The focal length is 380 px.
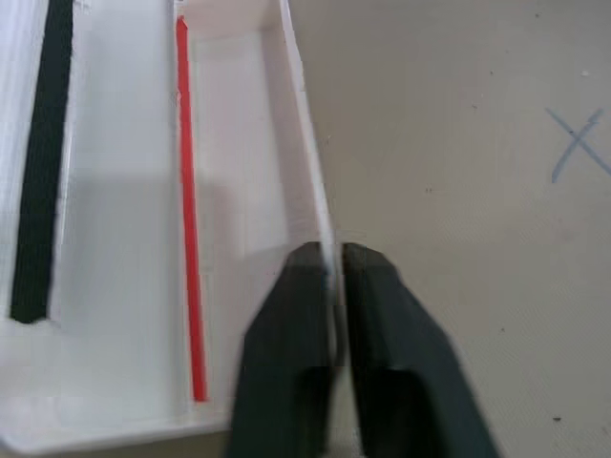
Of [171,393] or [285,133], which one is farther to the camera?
[285,133]

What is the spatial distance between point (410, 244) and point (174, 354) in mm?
72

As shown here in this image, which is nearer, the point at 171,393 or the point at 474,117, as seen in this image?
the point at 171,393

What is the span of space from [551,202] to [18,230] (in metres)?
0.160

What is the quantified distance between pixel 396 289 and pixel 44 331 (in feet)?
0.322

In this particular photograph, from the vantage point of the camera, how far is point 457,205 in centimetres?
11.4

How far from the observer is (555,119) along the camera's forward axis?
124 millimetres

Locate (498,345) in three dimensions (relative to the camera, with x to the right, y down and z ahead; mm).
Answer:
(51, 30, 98)

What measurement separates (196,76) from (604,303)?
14.5 centimetres

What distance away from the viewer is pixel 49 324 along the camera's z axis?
0.106 m

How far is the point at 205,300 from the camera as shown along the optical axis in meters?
0.106

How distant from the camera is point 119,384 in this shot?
3.87 inches

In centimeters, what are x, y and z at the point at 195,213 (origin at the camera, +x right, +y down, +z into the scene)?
(-3.4, -0.6, 11.8)

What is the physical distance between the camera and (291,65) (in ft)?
0.440

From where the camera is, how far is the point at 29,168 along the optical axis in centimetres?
11.7

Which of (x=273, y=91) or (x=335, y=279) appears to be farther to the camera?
(x=273, y=91)

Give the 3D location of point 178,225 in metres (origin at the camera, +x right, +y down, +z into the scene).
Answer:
(-0.038, -0.002, 0.115)

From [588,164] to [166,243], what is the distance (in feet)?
0.435

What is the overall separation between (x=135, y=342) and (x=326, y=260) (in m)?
0.057

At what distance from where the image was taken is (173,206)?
11.7 centimetres

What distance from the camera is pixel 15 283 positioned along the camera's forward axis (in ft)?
0.348
